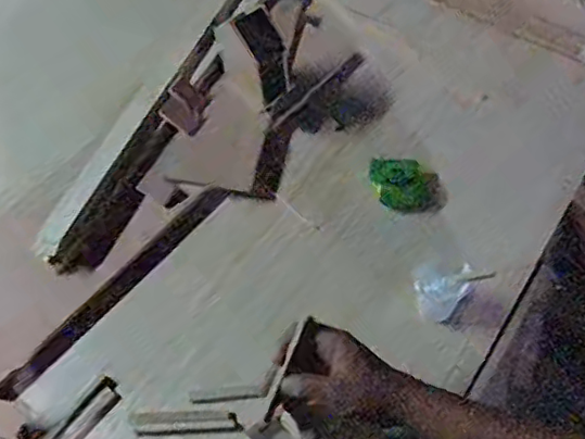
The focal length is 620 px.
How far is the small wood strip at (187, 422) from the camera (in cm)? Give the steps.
Opposite edges: (131, 425), (239, 422)
Real span ≈ 12.3 cm
Apparent span = sqrt((239 - 131)^2 + (425 - 422)^2) = 108 px
Depth = focal length * real span / apparent span = 620 * 12.3 / 108 = 70.6 cm
